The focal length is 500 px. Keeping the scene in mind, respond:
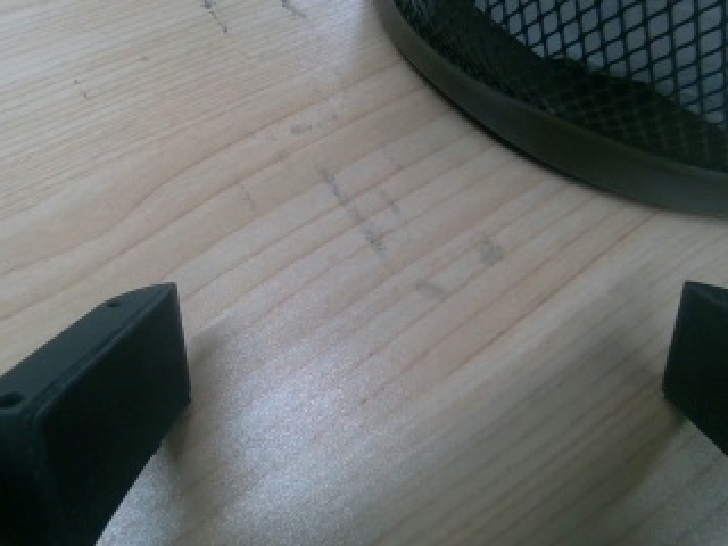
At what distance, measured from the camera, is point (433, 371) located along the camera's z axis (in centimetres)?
10.2

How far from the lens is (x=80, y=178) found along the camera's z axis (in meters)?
0.12

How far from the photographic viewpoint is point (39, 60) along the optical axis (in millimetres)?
135

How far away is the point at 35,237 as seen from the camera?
0.373ft

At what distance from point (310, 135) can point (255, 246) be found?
33 millimetres

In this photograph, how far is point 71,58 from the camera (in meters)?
0.14

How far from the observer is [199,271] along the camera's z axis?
11.1 centimetres

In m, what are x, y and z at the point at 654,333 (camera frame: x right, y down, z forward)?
(0.063, 0.013, 0.105)

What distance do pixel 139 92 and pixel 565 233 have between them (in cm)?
11.4

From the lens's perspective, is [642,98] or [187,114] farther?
[187,114]

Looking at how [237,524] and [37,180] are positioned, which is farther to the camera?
[37,180]

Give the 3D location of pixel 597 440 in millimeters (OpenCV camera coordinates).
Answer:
(46, 33, 97)

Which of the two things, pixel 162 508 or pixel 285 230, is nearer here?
pixel 162 508

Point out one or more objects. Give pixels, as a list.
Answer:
- solid base ring (617,160)

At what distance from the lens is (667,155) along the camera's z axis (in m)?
0.10

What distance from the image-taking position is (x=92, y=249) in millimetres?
113

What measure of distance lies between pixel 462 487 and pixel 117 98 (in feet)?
0.41

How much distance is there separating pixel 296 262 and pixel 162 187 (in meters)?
0.04
